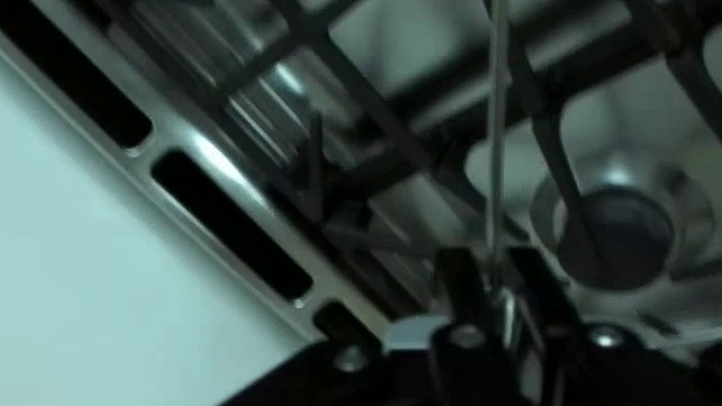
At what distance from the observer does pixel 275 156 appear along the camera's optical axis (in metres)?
0.55

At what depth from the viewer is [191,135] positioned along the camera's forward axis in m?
0.51

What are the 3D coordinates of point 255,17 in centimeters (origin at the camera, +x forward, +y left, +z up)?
(49.2, 6.4, 11.1)

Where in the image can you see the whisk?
(500, 29)

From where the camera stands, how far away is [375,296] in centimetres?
58.2

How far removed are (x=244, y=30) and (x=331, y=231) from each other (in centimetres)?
14.3

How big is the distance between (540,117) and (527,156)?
0.07 m

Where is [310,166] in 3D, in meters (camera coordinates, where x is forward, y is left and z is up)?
(0.535, 0.033, 0.024)

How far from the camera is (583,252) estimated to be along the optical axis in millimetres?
509

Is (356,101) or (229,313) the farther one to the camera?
(229,313)

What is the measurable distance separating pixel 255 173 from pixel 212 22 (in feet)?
0.33

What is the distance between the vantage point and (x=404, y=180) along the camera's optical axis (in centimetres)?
53.8

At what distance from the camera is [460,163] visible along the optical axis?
0.51 meters

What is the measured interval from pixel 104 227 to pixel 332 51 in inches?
7.58

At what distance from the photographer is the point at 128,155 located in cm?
51.8

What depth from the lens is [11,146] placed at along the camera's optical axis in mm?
503

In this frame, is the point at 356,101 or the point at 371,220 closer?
the point at 356,101
